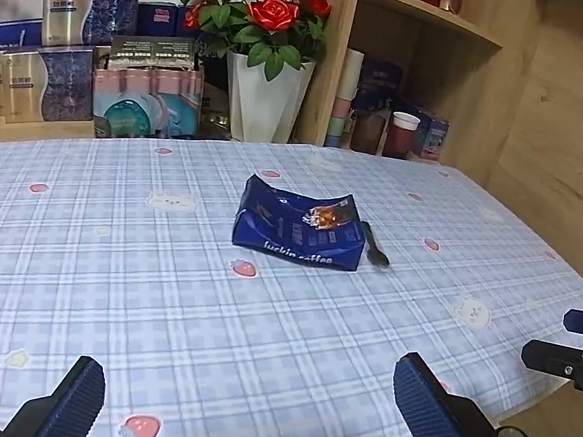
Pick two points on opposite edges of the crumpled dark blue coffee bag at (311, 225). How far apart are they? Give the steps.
Real size ≈ 15.1 cm
Edge pixels: (237, 210), (368, 238)
Size in the image = √((368 - 237)² + (238 - 210)²) = 134 px
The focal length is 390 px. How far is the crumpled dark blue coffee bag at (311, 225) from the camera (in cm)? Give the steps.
Distance = focal length × real size / size in the image = 390 × 15.1 / 134 = 43.9 cm
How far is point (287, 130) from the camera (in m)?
0.778
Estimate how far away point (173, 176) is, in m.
0.564
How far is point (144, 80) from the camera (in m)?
0.628
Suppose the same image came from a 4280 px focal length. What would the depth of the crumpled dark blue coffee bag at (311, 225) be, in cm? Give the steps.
Distance = focal length × real size / size in the image = 4280 × 15.1 / 134 = 482.3 cm
